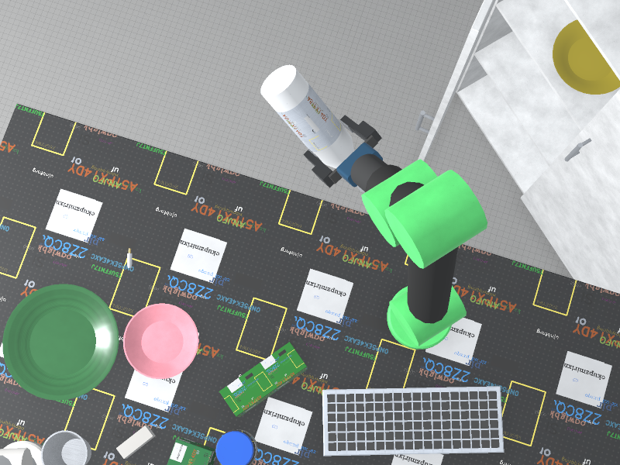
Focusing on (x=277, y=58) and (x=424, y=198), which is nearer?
(x=424, y=198)

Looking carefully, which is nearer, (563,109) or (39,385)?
(39,385)

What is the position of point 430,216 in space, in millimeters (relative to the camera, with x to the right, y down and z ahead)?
(166, -22, 1390)

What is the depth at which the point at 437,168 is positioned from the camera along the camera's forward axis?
2.957m

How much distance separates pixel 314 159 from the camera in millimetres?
1823

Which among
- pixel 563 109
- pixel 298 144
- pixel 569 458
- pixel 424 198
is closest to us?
pixel 424 198

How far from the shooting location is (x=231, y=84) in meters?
3.006

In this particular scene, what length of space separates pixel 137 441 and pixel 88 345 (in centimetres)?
22.3

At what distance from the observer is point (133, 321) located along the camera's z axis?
2041 mm

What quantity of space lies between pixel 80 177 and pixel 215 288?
0.372 m

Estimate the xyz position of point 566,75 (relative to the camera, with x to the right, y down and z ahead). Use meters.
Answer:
(0.590, -0.361, 2.319)

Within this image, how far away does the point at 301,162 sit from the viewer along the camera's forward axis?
9.711 ft

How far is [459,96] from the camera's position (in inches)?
117.76

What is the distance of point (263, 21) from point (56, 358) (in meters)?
1.391

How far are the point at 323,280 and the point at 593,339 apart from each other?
563 mm

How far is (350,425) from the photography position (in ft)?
6.584

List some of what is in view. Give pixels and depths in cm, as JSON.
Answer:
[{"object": "box", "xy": [263, 380], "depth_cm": 193.9}, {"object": "plate", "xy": [160, 341], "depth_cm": 205.1}]

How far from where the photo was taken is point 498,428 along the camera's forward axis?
2.009 m
